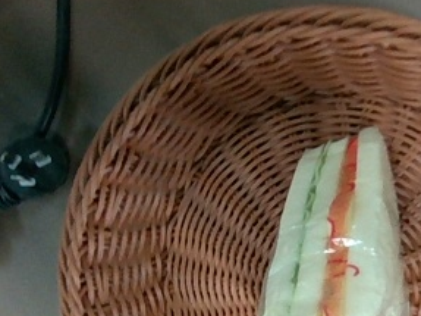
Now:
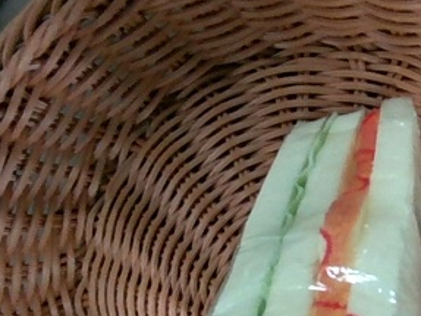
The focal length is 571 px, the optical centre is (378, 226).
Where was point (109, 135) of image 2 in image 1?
[177, 172]
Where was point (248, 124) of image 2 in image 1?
[272, 154]
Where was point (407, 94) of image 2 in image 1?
[376, 122]
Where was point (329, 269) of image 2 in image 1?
[334, 240]
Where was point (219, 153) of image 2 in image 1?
[254, 176]
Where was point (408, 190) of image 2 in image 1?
[379, 187]
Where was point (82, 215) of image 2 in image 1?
[163, 229]
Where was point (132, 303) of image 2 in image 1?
[204, 287]
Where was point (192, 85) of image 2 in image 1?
[231, 131]
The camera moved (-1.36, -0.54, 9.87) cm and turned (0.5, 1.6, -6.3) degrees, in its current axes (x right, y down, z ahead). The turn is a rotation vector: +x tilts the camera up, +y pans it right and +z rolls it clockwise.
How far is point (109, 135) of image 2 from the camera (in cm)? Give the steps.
Match in image 1: (177, 172)
Lens distortion: small
Without the rotation = (177, 172) rotated by (-0.5, -1.6, 6.3) degrees = (166, 154)
Parallax in x = 166 − 109 = 57 px
Pixels from centre = 166 − 378 = -212 px
Depth = (focal length × move right − pixels from centre × move ahead) ÷ parallax = (571 × (-1.36) − (-212) × 9.87) ÷ 57 = (-776.56 − (-2092.44)) ÷ 57 = 1315.88 ÷ 57 = 23.1 cm
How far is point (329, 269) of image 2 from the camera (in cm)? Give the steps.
Match in image 1: (334, 240)
Lens distortion: small
Without the rotation = (334, 240) rotated by (-0.5, -1.6, 6.3) degrees = (316, 239)
Parallax in y = 239 − 269 = -30 px
Pixels from centre = 239 − 226 = 13 px
Depth = (focal length × move down − pixels from centre × move ahead) ÷ parallax = (571 × (-0.54) − 13 × 9.87) ÷ (-30) = (-308.34 − 128.31) ÷ (-30) = -436.65 ÷ (-30) = 14.6 cm
